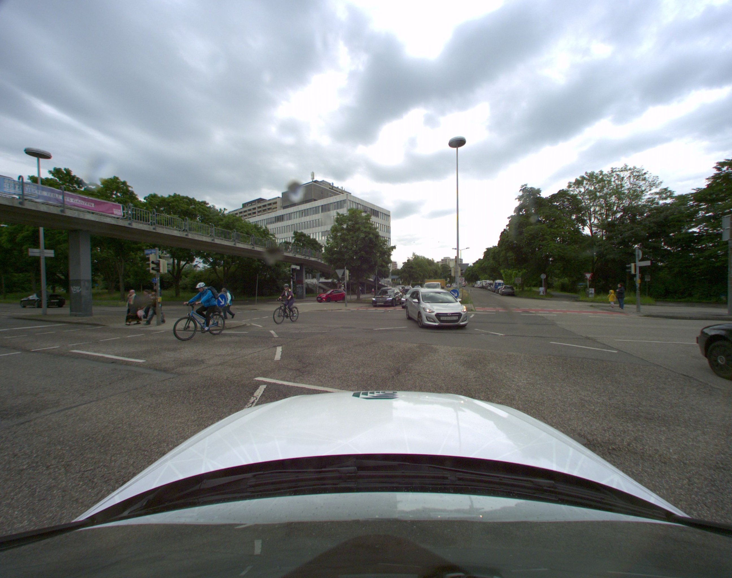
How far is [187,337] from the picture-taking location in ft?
27.7

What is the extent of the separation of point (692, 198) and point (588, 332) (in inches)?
1044

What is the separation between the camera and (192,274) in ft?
160

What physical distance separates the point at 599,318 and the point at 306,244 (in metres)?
42.1

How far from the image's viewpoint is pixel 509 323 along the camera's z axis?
1132 cm

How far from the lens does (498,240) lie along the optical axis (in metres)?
41.0

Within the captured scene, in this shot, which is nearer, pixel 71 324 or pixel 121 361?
pixel 121 361

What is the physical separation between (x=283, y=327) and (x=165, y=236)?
14273 millimetres

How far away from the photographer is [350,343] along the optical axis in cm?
746

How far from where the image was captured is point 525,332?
29.8 feet

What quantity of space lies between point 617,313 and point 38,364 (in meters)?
23.2

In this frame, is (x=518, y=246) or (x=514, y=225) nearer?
(x=514, y=225)

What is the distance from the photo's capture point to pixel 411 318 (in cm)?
1313

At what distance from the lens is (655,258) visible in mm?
25853

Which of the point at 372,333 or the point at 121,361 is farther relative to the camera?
the point at 372,333

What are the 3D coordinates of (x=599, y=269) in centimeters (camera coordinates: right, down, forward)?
(2957, -227, 3551)

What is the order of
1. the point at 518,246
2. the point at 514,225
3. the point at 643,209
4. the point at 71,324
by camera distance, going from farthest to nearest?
the point at 518,246 → the point at 514,225 → the point at 643,209 → the point at 71,324

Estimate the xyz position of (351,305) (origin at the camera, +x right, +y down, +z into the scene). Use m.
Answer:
(-1.77, 1.57, 24.60)

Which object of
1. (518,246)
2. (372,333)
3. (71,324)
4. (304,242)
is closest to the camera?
(372,333)

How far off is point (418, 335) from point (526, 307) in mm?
14163

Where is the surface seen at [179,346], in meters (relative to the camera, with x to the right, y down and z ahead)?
(-5.26, 1.60, 7.51)

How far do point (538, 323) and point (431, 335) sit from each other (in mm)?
5585

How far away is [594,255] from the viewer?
3124 cm
